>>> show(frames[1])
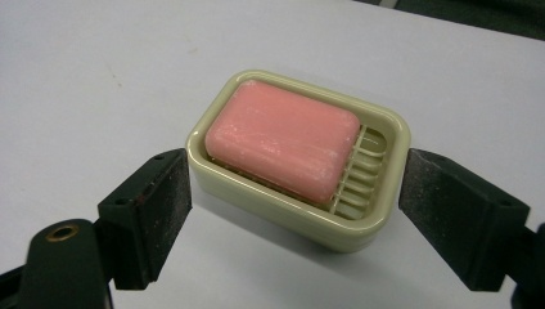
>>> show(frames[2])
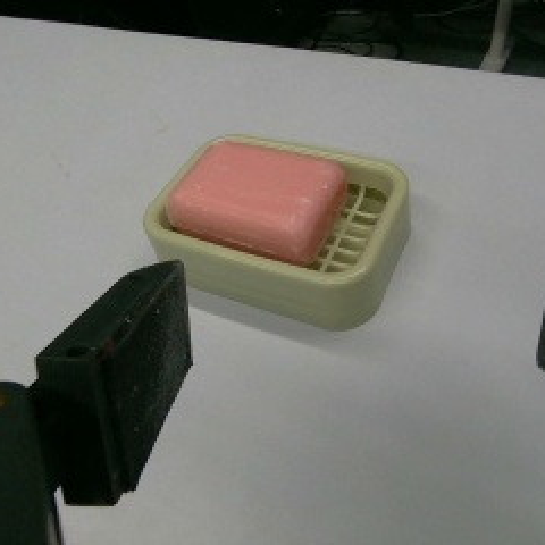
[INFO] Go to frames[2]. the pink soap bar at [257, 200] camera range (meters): 0.226
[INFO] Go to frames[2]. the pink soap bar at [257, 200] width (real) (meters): 0.076
